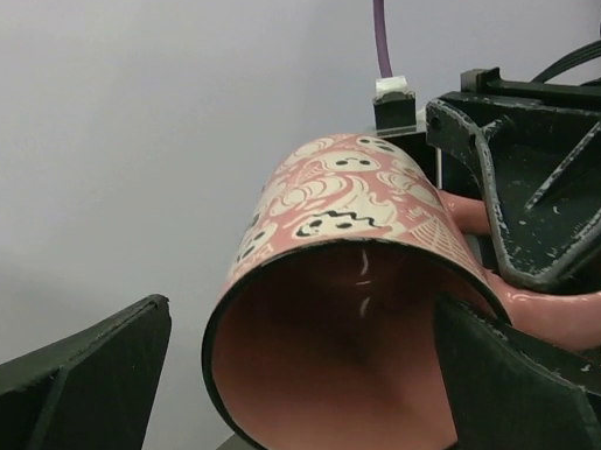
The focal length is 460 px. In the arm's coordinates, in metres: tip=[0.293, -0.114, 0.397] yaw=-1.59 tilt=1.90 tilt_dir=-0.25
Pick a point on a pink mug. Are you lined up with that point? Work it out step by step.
Pink mug: pixel (322, 372)
Spot straight below the gripper: (349, 365)
Error right in the picture ≈ -0.009 m
Error up in the picture ≈ -0.002 m
Picture right, in the arm's axes = (cos(yaw), sin(yaw)) = (cos(-1.59), sin(-1.59)) = (-0.019, -1.000)
Picture up, in the arm's axes = (-sin(yaw), cos(yaw)) = (1.000, -0.019)
Move = error right × picture right + error up × picture up = -0.009 × (-0.019, -1.000) + (-0.002) × (1.000, -0.019) = (-0.002, 0.009) m
Goal = tip + move = (0.293, -0.114) + (-0.002, 0.009) = (0.291, -0.105) m
Distance to move = √((-0.002)² + 0.009²) = 0.009 m
Lined up (within 0.02 m)? 0.009 < 0.02, so yes
